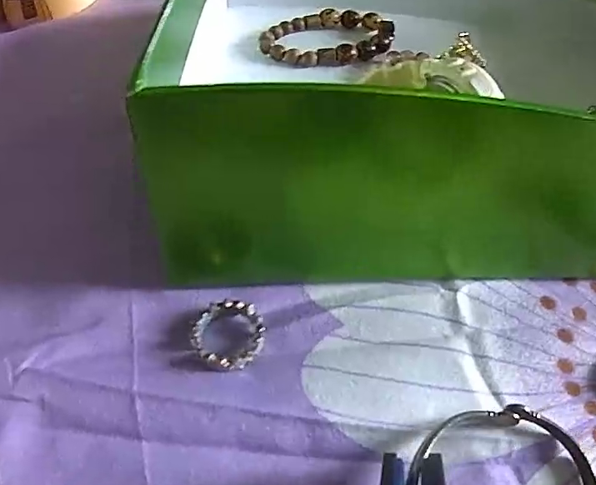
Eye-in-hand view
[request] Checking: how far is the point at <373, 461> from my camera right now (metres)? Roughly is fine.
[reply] about 0.13 metres
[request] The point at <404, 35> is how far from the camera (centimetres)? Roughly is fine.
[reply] about 27 centimetres
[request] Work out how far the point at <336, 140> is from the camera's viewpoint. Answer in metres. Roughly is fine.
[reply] about 0.12 metres
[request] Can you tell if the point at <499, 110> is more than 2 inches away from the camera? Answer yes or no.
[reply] yes
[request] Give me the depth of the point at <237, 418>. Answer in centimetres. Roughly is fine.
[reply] about 13 centimetres
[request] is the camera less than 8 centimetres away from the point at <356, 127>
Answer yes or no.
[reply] no
